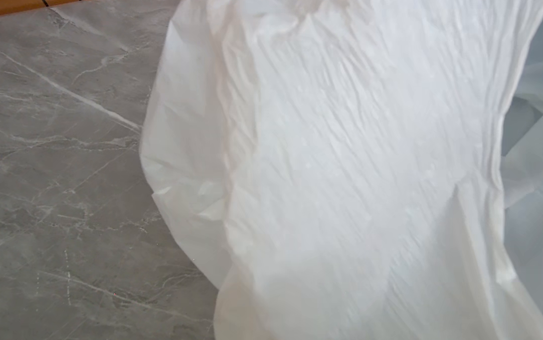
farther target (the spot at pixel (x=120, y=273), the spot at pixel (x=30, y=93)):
the spot at pixel (x=30, y=93)
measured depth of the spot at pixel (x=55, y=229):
294 millimeters
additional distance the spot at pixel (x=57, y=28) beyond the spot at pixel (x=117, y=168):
99 millimeters
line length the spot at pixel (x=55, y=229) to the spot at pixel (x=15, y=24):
259 millimeters
